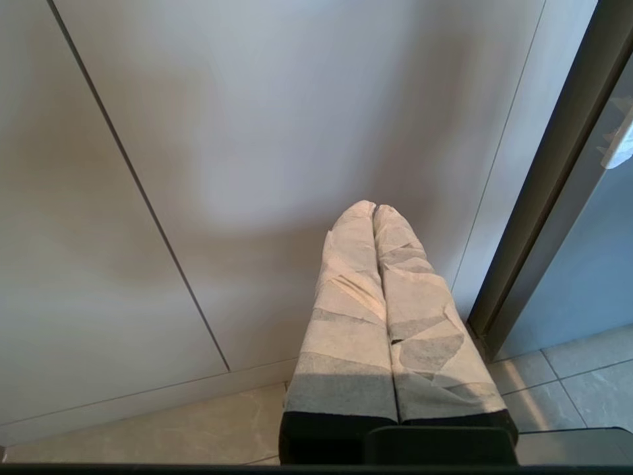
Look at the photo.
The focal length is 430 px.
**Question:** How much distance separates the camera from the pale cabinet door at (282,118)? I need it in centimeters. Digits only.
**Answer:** 45.9

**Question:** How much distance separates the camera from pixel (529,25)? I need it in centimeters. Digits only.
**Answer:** 44.7

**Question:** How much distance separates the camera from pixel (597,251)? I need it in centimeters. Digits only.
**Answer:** 68.5

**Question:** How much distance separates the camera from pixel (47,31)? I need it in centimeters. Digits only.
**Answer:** 34.8

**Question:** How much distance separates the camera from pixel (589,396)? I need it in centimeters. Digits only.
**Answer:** 93.0

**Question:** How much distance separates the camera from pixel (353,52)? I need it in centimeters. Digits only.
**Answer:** 42.3

